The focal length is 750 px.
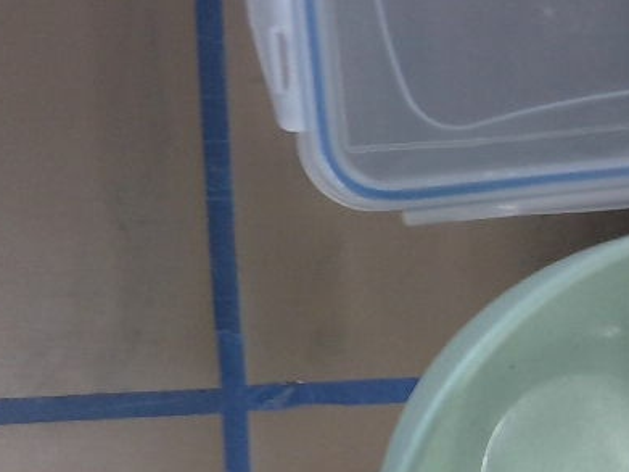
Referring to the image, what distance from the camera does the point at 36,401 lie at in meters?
0.280

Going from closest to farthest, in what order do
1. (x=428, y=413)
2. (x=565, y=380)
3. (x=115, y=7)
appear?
1. (x=428, y=413)
2. (x=565, y=380)
3. (x=115, y=7)

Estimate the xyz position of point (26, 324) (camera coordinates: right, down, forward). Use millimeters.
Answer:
(-108, 33, 278)

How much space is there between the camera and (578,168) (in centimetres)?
21.1

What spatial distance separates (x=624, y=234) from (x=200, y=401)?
0.581 feet

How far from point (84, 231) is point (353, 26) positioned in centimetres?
12.3

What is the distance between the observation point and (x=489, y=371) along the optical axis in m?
0.167

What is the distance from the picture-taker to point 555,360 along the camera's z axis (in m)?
0.172

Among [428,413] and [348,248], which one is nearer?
[428,413]

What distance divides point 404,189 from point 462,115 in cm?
8.8

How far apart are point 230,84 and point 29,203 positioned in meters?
0.086

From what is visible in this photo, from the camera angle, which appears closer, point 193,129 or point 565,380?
point 565,380

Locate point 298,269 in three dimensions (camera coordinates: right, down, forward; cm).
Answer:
(-0.6, 1.3, 28.4)

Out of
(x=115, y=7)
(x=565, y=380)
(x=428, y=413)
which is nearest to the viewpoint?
(x=428, y=413)

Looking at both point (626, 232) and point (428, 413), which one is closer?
point (428, 413)

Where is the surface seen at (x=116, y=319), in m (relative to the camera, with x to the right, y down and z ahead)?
(-0.075, 0.032, 0.280)

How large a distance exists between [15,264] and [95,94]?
0.070 metres

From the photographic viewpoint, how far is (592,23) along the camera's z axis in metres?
0.282

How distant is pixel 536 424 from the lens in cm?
17.7

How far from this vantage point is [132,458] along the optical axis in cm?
28.4

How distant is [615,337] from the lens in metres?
0.170

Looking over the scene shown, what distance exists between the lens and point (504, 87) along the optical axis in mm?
282

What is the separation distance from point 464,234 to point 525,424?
0.119m
